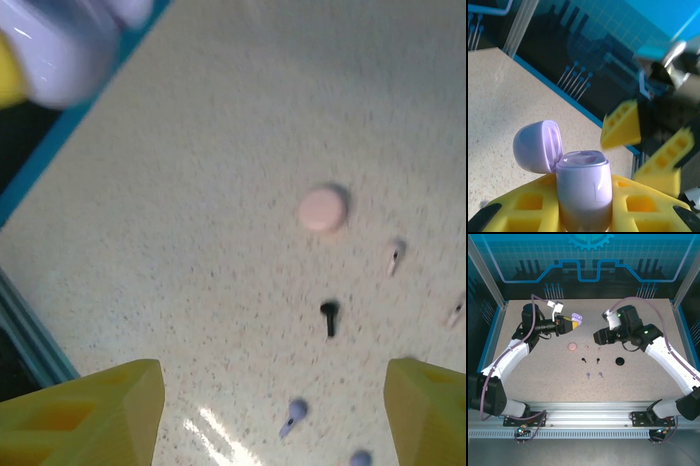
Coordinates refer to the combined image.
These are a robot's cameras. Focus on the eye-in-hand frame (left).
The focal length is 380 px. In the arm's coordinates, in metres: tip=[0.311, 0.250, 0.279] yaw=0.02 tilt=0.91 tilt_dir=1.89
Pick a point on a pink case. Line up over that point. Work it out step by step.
Pink case: at (322, 208)
Spot straight below the gripper: (385, 390)
Gap right in the picture ≈ -0.038 m
Gap up in the picture ≈ 0.170 m
Picture right, in the arm's axes = (cos(yaw), sin(yaw)) = (cos(0.02), sin(0.02)) = (1.000, 0.020)
Picture up, in the arm's axes = (-sin(yaw), cos(yaw)) = (-0.020, 1.000)
Move = gap right * picture right + gap up * picture up = -0.038 * (1.000, 0.020) + 0.170 * (-0.020, 1.000) = (-0.041, 0.169) m
Target = tip + move = (0.311, 0.250) + (-0.041, 0.169) = (0.270, 0.419) m
Length of the move = sqrt((-0.041)^2 + 0.169^2) = 0.174 m
Lined up before the move (within 0.02 m)? 0.174 >= 0.02, so no
